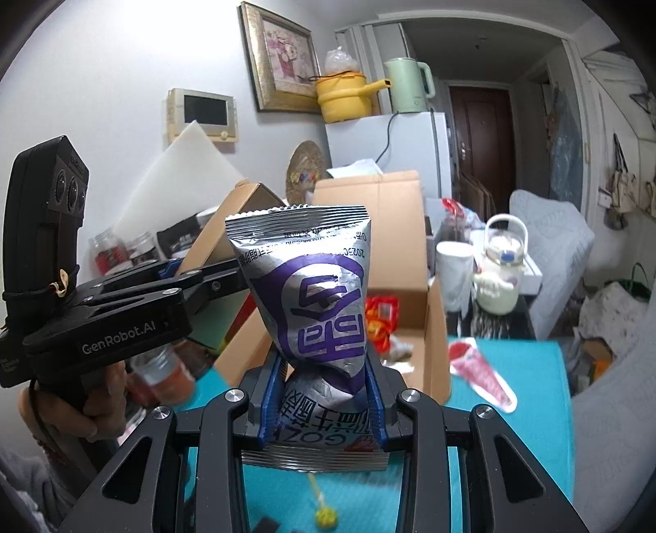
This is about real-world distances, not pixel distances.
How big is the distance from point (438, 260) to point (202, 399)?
1.646 feet

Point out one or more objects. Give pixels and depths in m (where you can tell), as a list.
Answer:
- crinkled silver-purple snack bag (312, 295): 0.089 m
- open cardboard box (437, 328): 0.285 m
- yellow lollipop (324, 515)
- teal-covered table (529, 369): 0.276 m
- red-and-white snack packet (484, 379): 0.295 m

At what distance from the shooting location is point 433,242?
0.55m

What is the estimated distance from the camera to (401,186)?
459mm

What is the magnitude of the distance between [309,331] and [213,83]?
792mm

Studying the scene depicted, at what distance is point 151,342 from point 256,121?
2.800 feet

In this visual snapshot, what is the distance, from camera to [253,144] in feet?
2.35

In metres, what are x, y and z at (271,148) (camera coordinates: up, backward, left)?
(0.464, -0.793, 0.181)

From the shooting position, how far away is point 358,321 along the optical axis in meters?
0.09

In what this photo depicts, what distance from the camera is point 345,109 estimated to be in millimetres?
837

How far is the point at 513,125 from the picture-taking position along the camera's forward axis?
7.232ft

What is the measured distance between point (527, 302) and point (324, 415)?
62.7 centimetres

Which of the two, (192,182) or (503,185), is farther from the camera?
(503,185)

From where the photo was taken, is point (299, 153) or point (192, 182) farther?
point (299, 153)

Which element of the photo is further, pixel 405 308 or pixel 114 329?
pixel 405 308

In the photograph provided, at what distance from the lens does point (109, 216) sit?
36.9 cm

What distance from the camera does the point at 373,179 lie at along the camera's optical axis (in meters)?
0.49

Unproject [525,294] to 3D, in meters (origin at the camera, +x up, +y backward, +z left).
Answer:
(-0.036, -0.464, -0.488)
